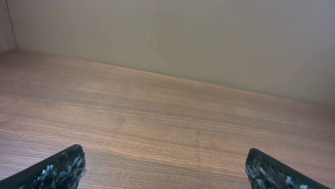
Q: Which one is farther, camera-wise: the surface at (59, 87) or the beige wall near (183, 36)?
A: The beige wall near (183, 36) is the more distant one.
Q: What depth does the camera see the surface at (46, 113) at?
A: It's roughly 0.348 m from the lens.
Q: The surface at (13, 25) is how far from the camera?
A: I'd say 0.571 m.
